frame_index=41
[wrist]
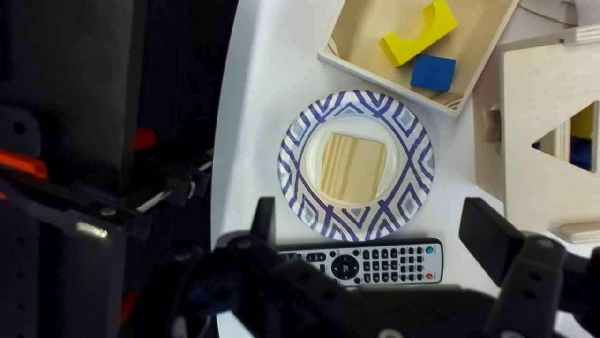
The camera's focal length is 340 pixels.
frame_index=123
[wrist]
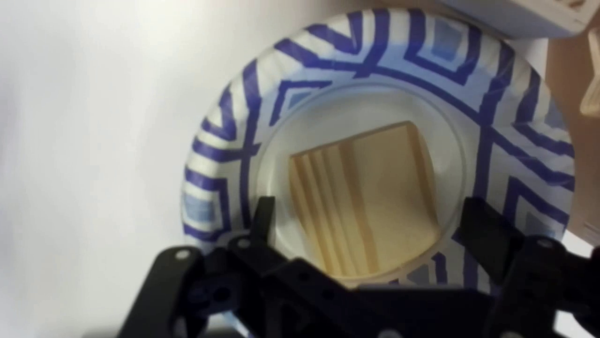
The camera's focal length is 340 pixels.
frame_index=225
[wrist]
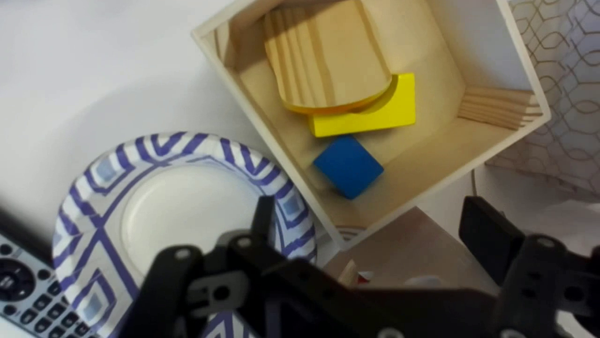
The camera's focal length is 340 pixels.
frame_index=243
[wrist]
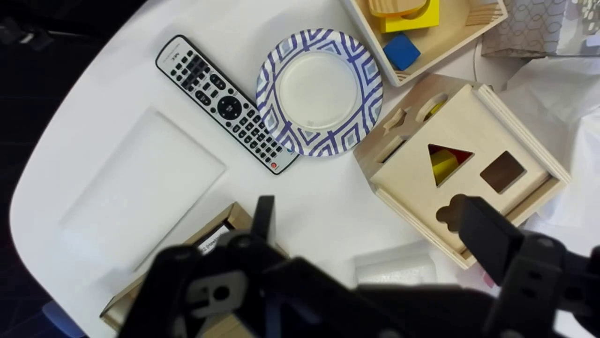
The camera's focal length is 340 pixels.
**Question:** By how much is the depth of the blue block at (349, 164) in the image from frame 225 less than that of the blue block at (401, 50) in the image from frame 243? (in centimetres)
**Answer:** 19.4 centimetres

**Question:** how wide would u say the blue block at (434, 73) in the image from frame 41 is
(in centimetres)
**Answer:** 3.7 centimetres

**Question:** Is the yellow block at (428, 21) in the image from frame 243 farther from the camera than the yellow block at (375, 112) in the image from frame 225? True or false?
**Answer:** true

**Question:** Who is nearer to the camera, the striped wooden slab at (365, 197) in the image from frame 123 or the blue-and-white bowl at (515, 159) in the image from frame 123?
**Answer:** the blue-and-white bowl

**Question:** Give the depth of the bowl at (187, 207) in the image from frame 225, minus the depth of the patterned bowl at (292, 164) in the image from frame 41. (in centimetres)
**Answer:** -12.5 centimetres

